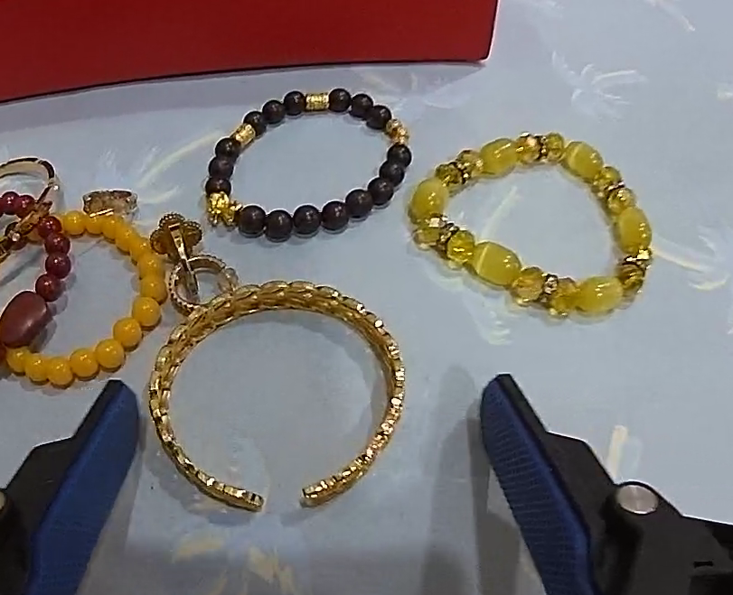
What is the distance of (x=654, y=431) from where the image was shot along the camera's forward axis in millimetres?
127

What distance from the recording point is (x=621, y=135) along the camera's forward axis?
0.186m

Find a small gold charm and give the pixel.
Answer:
[200,272]

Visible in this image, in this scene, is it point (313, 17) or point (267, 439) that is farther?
point (313, 17)

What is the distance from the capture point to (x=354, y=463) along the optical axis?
11.7cm

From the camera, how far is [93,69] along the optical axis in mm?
187

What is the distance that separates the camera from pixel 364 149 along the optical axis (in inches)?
7.02

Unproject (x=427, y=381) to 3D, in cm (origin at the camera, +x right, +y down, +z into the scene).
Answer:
(1.5, 2.0, 13.4)

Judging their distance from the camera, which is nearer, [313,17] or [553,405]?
[553,405]

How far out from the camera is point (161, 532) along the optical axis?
0.364 ft

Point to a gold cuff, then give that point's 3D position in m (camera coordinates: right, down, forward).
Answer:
(272, 294), at (-0.024, -0.001, 0.142)

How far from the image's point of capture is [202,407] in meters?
0.128

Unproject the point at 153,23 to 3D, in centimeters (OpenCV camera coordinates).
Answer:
(-7.6, -9.9, 17.5)

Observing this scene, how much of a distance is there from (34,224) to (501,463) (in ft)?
0.467

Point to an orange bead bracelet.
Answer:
(78, 362)

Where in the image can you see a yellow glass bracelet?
[475,254]

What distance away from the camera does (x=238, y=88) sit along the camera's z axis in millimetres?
195

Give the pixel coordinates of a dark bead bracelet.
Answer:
(299,218)

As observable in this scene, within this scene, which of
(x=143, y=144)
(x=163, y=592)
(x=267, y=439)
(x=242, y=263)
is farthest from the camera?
(x=143, y=144)

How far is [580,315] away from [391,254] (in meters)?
0.055

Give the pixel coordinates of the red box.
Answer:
(218,19)

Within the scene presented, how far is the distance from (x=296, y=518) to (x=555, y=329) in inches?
3.17

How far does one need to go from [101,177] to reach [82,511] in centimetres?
12.3
